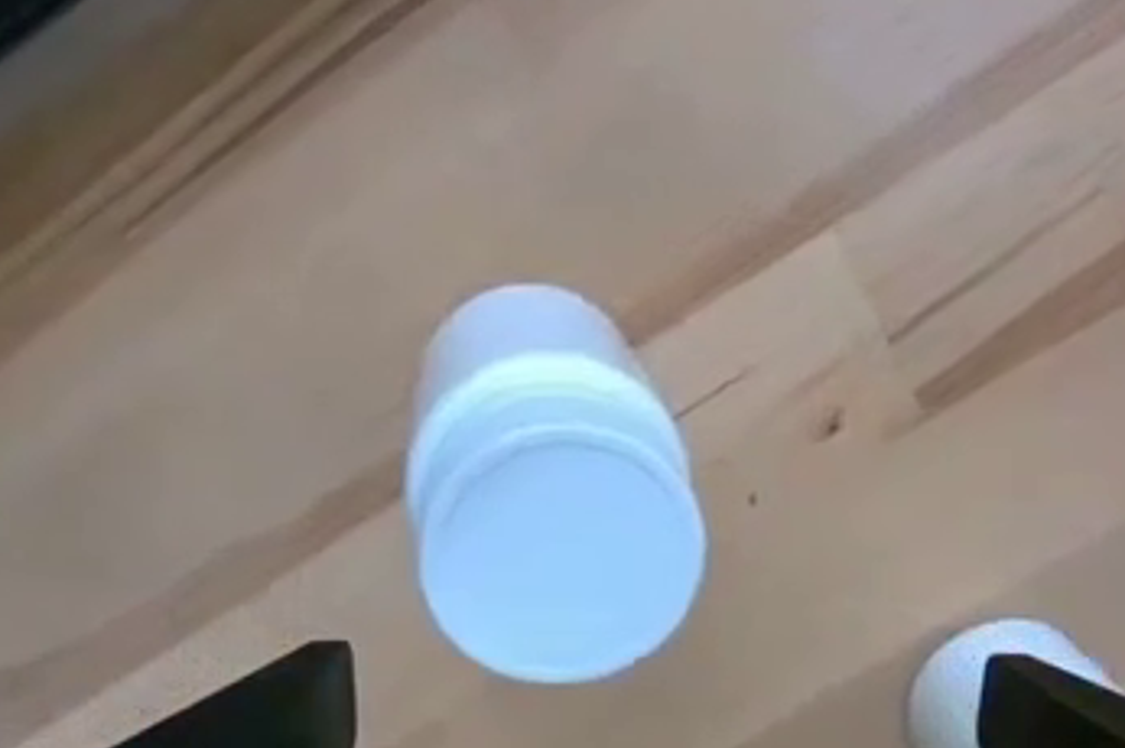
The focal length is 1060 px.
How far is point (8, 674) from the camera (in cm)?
20.2
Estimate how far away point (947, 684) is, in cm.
22.0
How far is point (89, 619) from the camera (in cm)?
20.0
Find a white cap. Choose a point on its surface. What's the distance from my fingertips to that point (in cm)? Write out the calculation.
Where the fingertips would meet: pixel (688, 707), depth ≈ 11.0 cm
White cap: pixel (557, 518), depth ≈ 12.4 cm
Forward = object depth − fingertip depth = 12.4 − 11.0 = 1.4 cm
Right of the fingertips ≈ -1.4 cm
Down from the fingertips ≈ -2.0 cm
Total distance = √(forward² + right² + down²) = √(1.4² + (-1.4)² + (-2.0)²) = 2.8 cm
